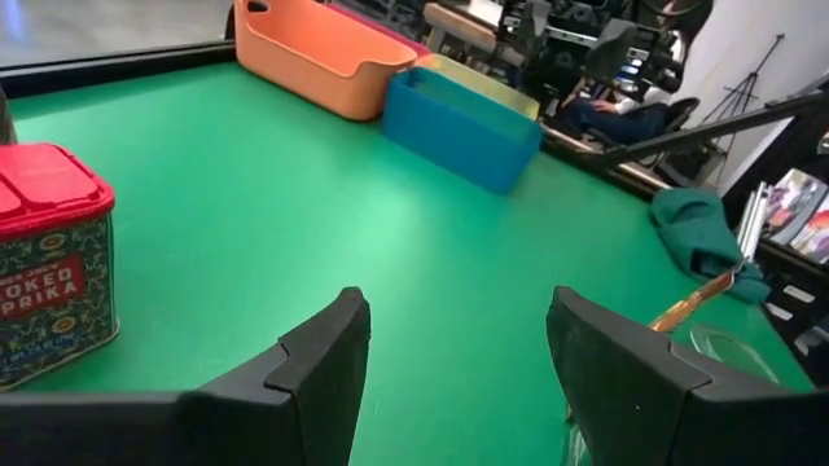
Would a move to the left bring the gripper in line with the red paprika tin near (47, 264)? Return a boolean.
true
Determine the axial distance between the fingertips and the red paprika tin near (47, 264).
1.7 in
